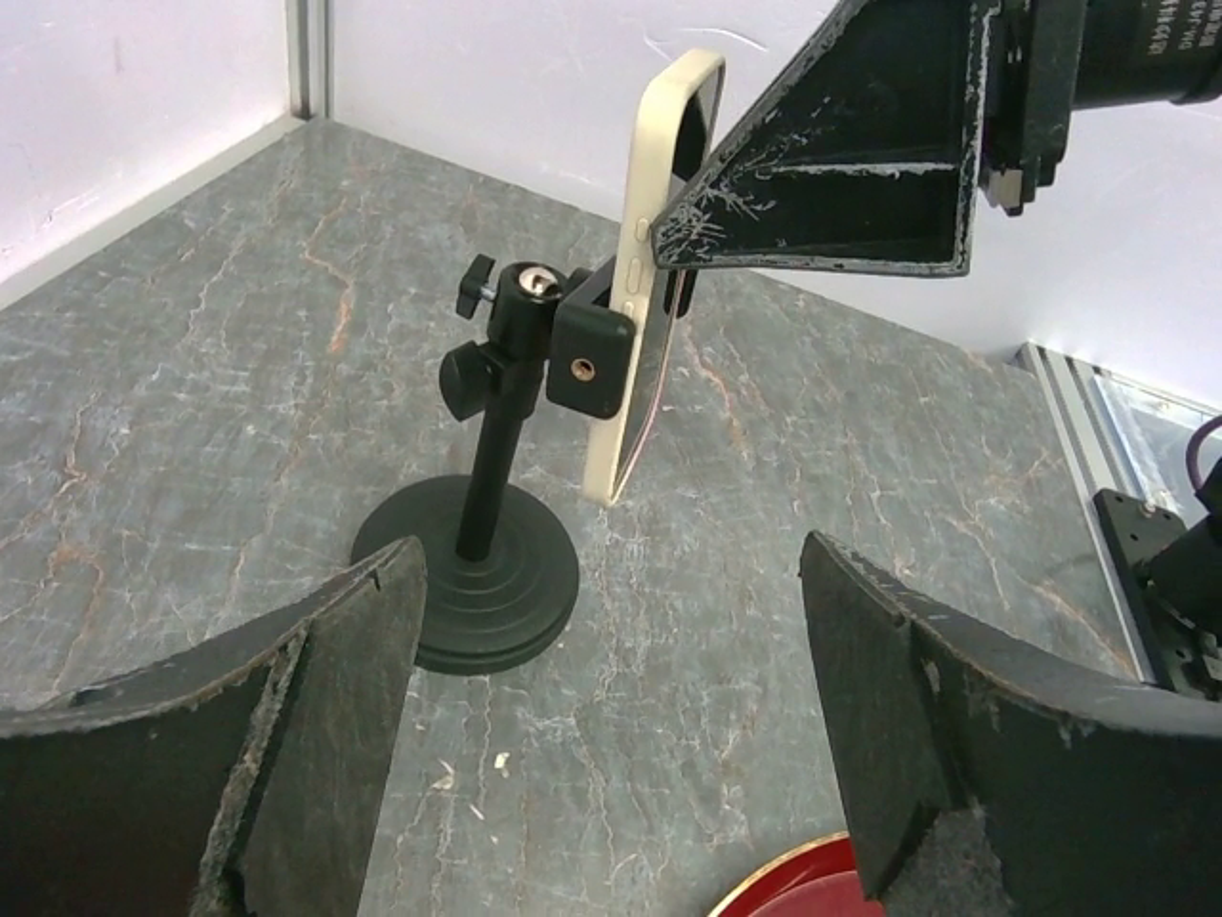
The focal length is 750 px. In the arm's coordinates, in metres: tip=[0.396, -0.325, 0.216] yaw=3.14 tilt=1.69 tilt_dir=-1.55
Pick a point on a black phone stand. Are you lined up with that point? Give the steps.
Black phone stand: at (472, 574)
Spot straight below the gripper: (509, 884)
Offset right in the image ≈ -0.033 m
Offset up in the image ≈ 0.127 m
Image right, in the arm's axes = (cos(yaw), sin(yaw)) = (cos(3.14), sin(3.14)) = (-1.000, 0.002)
Image up, in the arm's axes = (-sin(yaw), cos(yaw)) = (-0.002, -1.000)
Move = offset right × image right + offset up × image up = -0.033 × (-1.000, 0.002) + 0.127 × (-0.002, -1.000) = (0.033, -0.127) m
New position = tip + move = (0.396, -0.325) + (0.033, -0.127) = (0.429, -0.452) m
Distance to move = √(0.033² + (-0.127)²) = 0.131 m
Lined up (within 0.02 m)? 0.131 ≥ 0.02, so no
